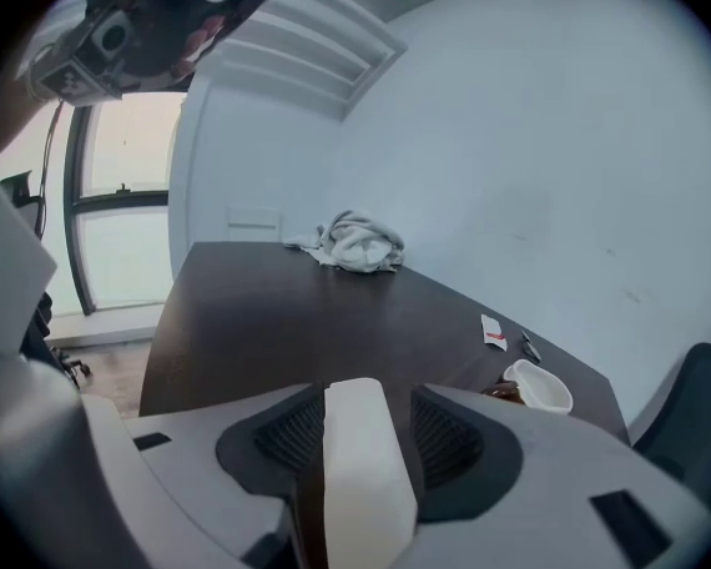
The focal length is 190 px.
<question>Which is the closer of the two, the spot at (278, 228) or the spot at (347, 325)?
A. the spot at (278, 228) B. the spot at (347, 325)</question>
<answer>B</answer>
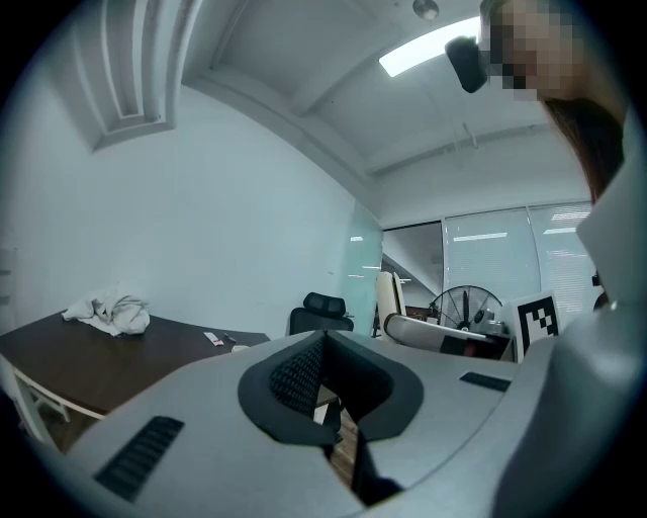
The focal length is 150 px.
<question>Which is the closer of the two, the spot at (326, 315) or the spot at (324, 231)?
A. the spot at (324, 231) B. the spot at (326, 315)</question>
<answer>B</answer>
